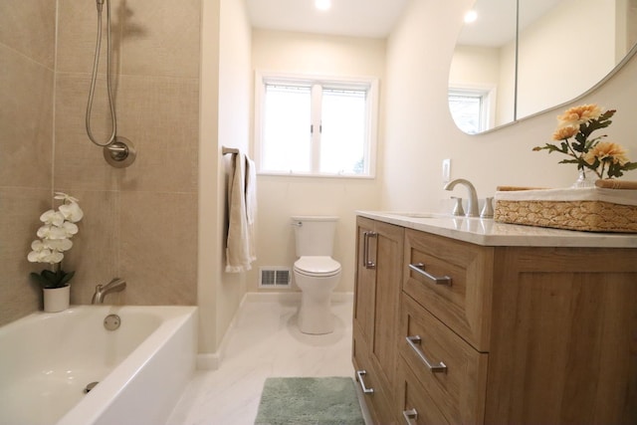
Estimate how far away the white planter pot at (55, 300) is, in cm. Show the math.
Edges: (56, 287), (56, 312)
Physical size ~ 11.9 cm
Size in the image = 312 - 287 = 25 px
Focal length ~ 270 px
Depth = focal length * physical size / size in the image = 270 * 11.9 / 25 = 128.5 cm
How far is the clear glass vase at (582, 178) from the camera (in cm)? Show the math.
Edges: (571, 186), (595, 186)
Physical size ~ 6.0 cm
Size in the image = 595 - 571 = 24 px
Depth = focal length * physical size / size in the image = 270 * 6.0 / 24 = 67.5 cm
